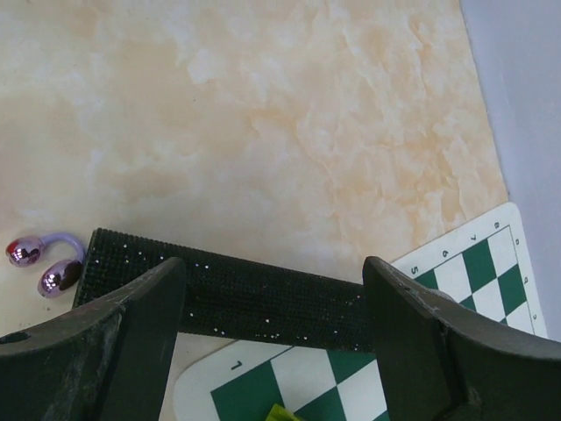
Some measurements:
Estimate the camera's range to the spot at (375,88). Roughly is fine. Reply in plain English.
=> The spot at (375,88) is at a depth of 274 mm.
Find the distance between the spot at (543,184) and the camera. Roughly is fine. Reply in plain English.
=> The spot at (543,184) appears at a camera distance of 344 mm.
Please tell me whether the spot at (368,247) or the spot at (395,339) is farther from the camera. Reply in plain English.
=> Seen from the camera, of the spot at (368,247) and the spot at (395,339) the further one is the spot at (368,247).
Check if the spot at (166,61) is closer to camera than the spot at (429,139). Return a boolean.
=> True
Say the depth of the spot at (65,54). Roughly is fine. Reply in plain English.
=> The spot at (65,54) sits 178 mm from the camera.
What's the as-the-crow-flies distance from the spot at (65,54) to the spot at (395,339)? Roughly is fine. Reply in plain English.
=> The distance of the spot at (65,54) from the spot at (395,339) is about 187 mm.
